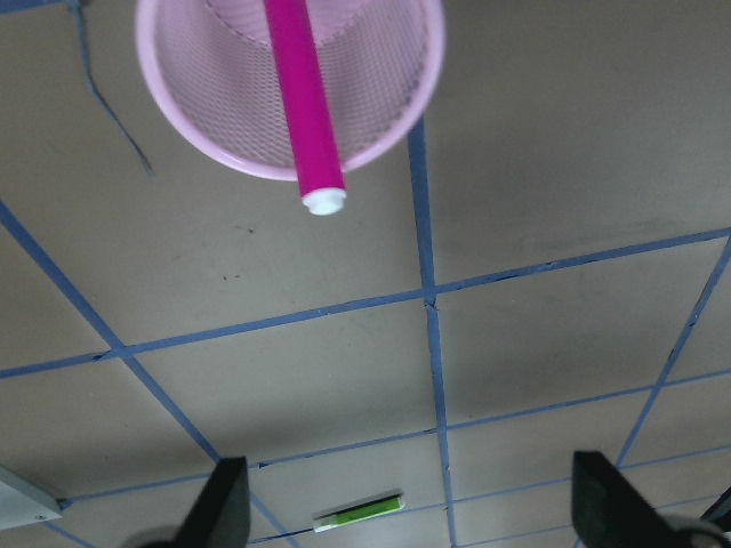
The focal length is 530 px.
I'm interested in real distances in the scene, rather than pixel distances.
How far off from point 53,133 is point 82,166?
2.2 centimetres

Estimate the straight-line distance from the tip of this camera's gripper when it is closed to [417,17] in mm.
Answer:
138

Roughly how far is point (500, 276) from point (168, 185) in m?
0.242

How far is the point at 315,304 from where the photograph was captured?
1.301 ft

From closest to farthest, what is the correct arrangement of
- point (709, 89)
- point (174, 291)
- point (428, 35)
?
point (428, 35), point (709, 89), point (174, 291)

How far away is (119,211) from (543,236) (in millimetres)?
277

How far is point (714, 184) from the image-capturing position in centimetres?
35.9

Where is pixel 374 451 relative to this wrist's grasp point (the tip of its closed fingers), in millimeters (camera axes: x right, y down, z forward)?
(-5, 143, 440)

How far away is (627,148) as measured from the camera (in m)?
0.326

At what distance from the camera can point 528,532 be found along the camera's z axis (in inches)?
36.76

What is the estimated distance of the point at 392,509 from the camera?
0.717 metres

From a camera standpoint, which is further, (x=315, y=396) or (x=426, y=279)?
(x=315, y=396)

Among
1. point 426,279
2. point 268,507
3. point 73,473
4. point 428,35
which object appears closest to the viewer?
point 428,35

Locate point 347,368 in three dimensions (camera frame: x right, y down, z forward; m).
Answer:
(-0.018, 0.083, 0.467)

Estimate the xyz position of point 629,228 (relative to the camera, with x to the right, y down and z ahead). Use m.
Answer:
(0.188, -0.032, 0.381)

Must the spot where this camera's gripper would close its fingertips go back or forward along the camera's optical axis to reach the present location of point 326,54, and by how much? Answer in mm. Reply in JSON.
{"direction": "forward", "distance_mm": 78}

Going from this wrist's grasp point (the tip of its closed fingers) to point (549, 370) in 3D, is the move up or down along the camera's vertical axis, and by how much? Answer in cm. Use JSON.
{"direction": "down", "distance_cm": 3.7}

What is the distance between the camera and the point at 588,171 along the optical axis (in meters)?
0.336

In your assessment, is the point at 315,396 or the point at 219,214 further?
the point at 315,396

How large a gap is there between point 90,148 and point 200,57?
12.6 centimetres

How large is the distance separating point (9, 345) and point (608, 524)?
0.411 meters

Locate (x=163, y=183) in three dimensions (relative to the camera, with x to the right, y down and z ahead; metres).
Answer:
(-0.115, -0.051, 0.301)

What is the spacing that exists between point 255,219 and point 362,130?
0.151 metres

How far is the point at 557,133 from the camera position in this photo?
310 mm

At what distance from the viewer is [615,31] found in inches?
10.57

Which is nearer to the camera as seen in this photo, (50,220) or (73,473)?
(50,220)

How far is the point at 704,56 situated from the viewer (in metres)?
0.285
